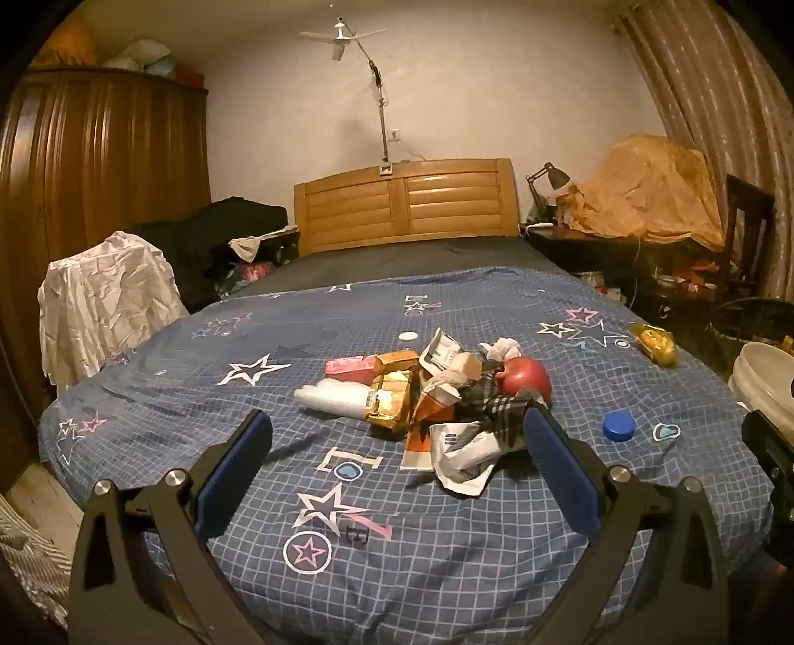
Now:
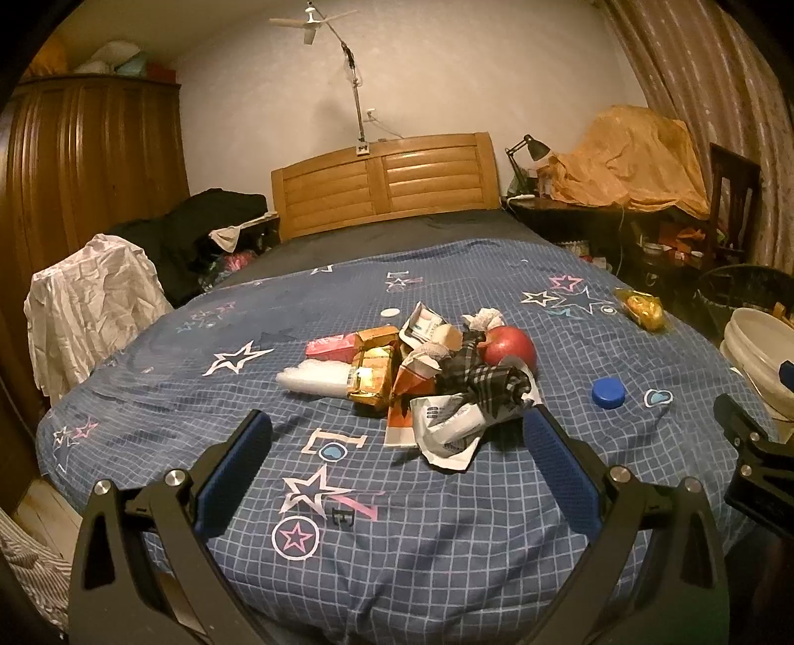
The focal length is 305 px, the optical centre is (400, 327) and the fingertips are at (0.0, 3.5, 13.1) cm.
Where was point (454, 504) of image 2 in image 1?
[467, 528]
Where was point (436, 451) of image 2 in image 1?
[451, 476]
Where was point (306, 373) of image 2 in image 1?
[325, 391]
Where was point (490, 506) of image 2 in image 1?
[501, 531]
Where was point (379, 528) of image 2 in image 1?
[392, 548]
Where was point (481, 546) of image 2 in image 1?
[490, 568]
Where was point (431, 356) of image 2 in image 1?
[451, 384]
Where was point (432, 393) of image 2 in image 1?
[451, 420]
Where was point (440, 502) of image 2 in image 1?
[453, 525]
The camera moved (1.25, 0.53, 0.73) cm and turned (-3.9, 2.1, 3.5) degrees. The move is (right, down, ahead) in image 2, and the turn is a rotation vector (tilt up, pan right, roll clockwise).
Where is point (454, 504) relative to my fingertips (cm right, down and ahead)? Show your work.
In image 1: (467, 528)
Lens distortion: too large to triangulate
Estimated depth ~ 19.8 cm
Right of the camera ~ 4.0 cm
Down from the camera ~ 13.3 cm
From the fingertips = (right, down, depth) - fingertips = (4.0, 13.3, 19.8) - (0.0, 3.5, 13.1) = (4.0, 9.8, 6.7) cm
Between the fingers? no
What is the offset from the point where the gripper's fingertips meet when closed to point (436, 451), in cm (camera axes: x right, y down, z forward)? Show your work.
In image 1: (451, 476)
Lens distortion: too large to triangulate
Estimated depth ~ 25.2 cm
Right of the camera ~ 3.1 cm
Down from the camera ~ 11.0 cm
From the fingertips = (right, down, depth) - fingertips = (3.1, 11.0, 25.2) - (0.0, 3.5, 13.1) = (3.1, 7.5, 12.1) cm
Between the fingers? no
